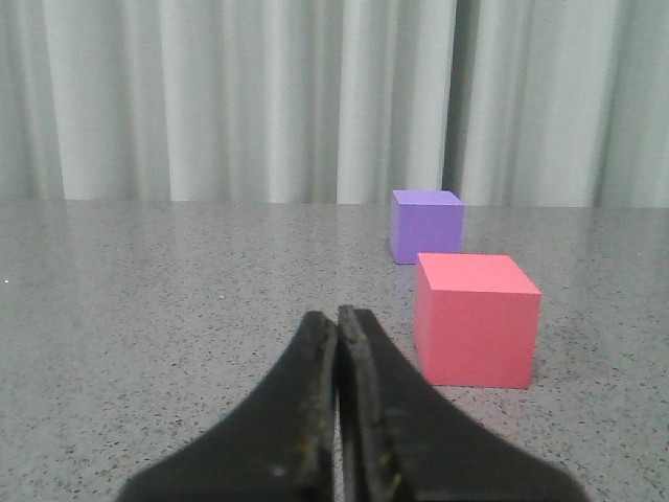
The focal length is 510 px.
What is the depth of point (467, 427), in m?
0.071
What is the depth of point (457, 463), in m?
0.062
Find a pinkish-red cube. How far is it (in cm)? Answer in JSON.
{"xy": [477, 302], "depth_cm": 28.2}
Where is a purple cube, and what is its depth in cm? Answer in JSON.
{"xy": [425, 217], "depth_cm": 47.5}
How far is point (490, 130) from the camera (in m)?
0.689
